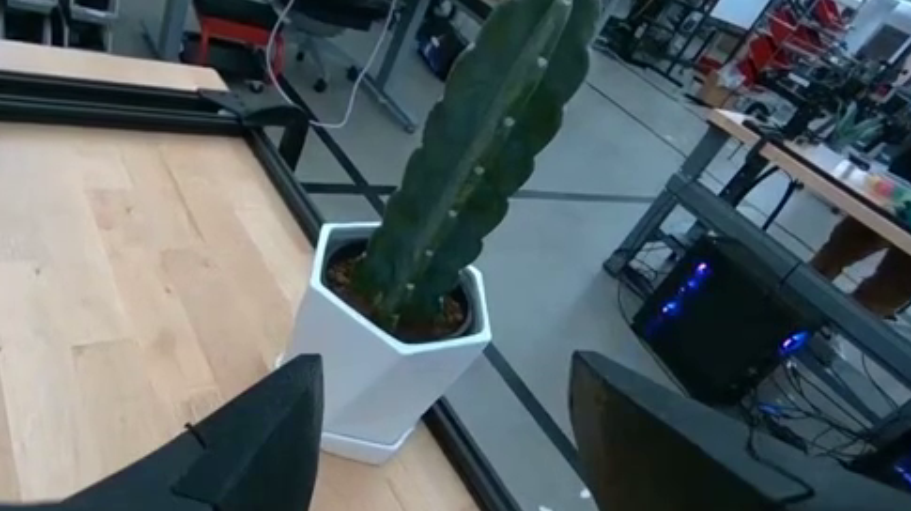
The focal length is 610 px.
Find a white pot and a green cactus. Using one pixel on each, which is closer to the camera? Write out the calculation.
White pot: at (393, 356), depth ≈ 37.8 cm
Green cactus: at (487, 130), depth ≈ 33.8 cm
Compare the depths: 33.8 < 37.8
Answer: green cactus
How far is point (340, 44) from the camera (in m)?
3.771
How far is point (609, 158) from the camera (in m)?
4.220
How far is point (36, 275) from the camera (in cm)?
48.4
